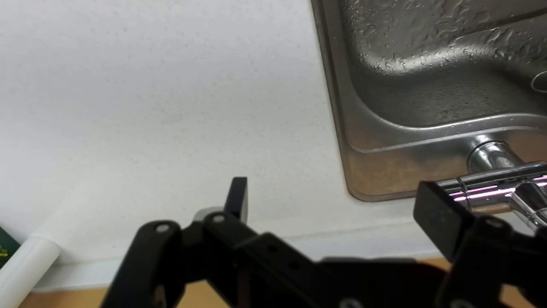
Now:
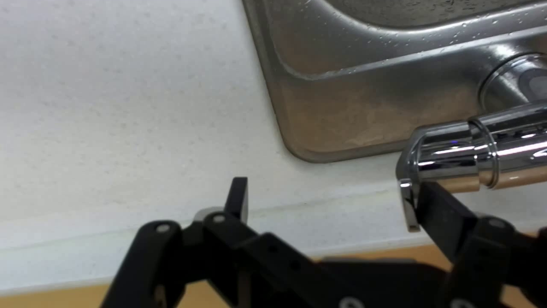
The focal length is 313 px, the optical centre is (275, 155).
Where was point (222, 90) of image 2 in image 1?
[317, 157]
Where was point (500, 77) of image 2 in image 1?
[478, 153]
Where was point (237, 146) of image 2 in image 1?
[319, 189]
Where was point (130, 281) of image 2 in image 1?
on the gripper
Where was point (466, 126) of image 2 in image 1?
[456, 181]
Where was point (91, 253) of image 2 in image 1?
hidden
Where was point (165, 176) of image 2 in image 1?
[272, 206]
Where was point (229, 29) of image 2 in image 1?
[325, 129]
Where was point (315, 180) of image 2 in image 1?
[365, 213]
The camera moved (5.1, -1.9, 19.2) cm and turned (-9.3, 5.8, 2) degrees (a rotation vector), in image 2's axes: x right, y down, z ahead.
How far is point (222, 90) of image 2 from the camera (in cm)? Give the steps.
In image 1: (317, 157)
Lens distortion: small
With the camera's turn undone = (317, 157) rotated by (9.3, -5.8, -2) degrees = (284, 105)
Disparity in x = 284 - 222 = 62 px
Pixels from centre = 284 - 275 = 9 px
Depth = (focal length * move right - pixels from centre * move ahead) / disparity = (313 * 5.1 - 9 * 19.2) / 62 = (1596.3 - 172.8) / 62 = 1423.5 / 62 = 23.0 cm
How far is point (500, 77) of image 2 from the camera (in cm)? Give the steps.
In image 1: (478, 153)
Lens distortion: small
With the camera's turn undone = (478, 153) rotated by (9.3, -5.8, -2) degrees = (437, 97)
Disparity in x = 437 - 500 = -63 px
Pixels from centre = 437 - 275 = 162 px
Depth = (focal length * move right - pixels from centre * move ahead) / disparity = (313 * 5.1 - 162 * 19.2) / (-63) = (1596.3 - 3110.4) / (-63) = -1514.1 / (-63) = 24.0 cm
